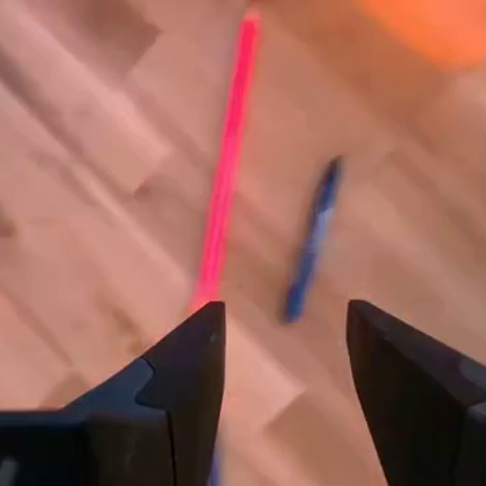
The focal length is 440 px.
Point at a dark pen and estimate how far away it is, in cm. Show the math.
Position in the image: (327, 189)
Endpoints: (290, 322), (336, 158)
Size in pixels = √((336 - 290)² + (322 - 158)²) = 170 px
Real size ≈ 9.0 cm
Depth = focal length · real size / size in pixels = 440 · 9.0 / 170 = 23.3 cm
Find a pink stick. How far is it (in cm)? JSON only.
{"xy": [249, 35], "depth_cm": 23.6}
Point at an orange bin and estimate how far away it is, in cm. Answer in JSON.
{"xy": [459, 31], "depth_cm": 21.6}
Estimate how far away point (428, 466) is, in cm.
6.9
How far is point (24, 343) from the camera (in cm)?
26.6
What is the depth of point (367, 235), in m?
0.23
